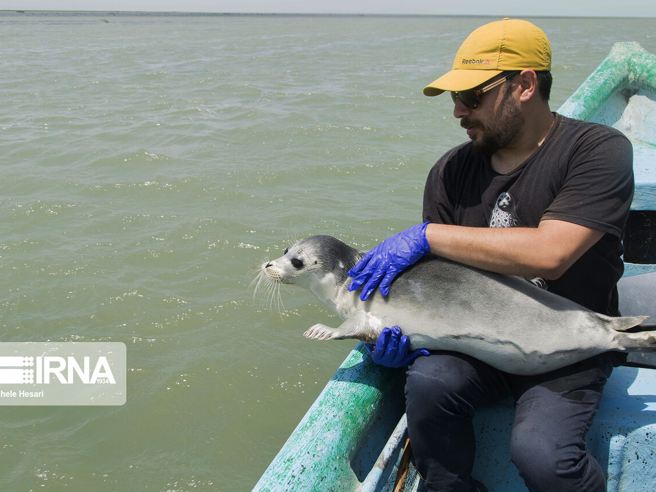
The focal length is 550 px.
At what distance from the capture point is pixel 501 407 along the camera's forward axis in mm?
2506

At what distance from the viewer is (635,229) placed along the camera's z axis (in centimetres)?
446

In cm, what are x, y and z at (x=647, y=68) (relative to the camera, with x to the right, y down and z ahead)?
(333, -185, 570)

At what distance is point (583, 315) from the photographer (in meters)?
2.27

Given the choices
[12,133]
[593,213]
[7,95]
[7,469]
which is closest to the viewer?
[593,213]

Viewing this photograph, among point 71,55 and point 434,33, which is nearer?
point 71,55

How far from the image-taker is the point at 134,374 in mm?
4448

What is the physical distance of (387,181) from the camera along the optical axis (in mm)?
8384

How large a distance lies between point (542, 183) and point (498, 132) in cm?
30

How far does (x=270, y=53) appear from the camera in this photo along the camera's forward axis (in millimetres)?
24929

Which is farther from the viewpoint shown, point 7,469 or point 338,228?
point 338,228

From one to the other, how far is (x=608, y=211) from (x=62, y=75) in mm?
17916

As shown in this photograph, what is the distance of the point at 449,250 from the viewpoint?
7.74ft

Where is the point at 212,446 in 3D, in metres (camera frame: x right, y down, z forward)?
(-0.79, 1.37, 3.83)

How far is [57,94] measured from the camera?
45.9 feet

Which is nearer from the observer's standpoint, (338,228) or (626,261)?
(626,261)

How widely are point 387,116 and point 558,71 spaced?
1052cm

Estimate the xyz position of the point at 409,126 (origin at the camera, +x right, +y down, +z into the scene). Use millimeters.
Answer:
(1730, -2518, 11658)

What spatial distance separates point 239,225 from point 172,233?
792mm

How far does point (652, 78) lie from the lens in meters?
5.62

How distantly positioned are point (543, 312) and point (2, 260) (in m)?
5.74

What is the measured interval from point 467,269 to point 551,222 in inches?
17.2

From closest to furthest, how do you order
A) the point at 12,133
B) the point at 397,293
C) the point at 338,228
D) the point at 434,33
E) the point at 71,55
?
the point at 397,293, the point at 338,228, the point at 12,133, the point at 71,55, the point at 434,33
